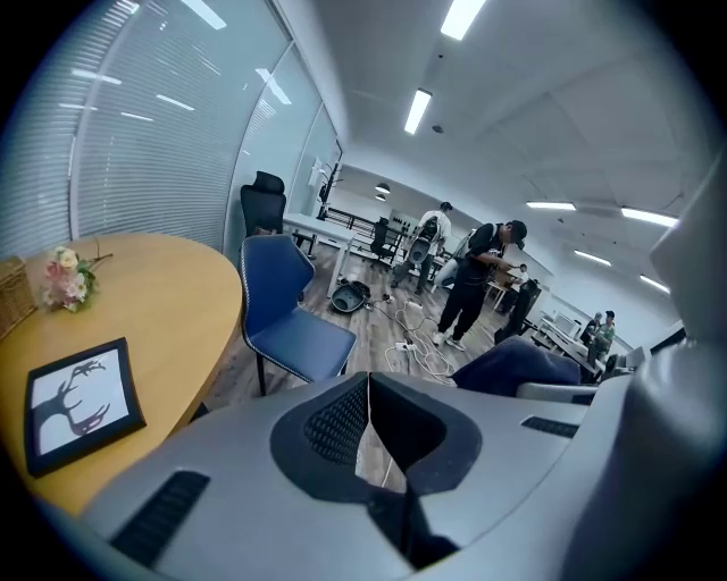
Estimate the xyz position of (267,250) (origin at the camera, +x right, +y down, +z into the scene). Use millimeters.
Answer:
(-377, -155, 610)

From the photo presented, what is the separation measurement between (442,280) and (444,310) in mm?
349

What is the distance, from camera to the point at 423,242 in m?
2.733

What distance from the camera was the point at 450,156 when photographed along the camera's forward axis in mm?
3252

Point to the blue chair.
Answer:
[278,312]

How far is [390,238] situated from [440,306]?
2.228m

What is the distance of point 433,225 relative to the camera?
8.901 ft

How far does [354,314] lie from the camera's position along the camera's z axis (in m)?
1.859

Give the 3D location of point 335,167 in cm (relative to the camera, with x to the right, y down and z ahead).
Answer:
(-47.3, -204.1, 248.2)

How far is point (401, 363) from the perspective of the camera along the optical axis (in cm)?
137.8

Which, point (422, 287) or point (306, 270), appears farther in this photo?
point (422, 287)

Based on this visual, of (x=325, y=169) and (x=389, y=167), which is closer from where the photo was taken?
(x=325, y=169)

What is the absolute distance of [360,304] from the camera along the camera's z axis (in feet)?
6.307

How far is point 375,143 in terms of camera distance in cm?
333.0

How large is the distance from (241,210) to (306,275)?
106.4cm

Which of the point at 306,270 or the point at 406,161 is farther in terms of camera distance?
the point at 406,161

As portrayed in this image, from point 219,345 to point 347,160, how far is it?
4.680 metres

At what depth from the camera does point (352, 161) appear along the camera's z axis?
360.1 cm
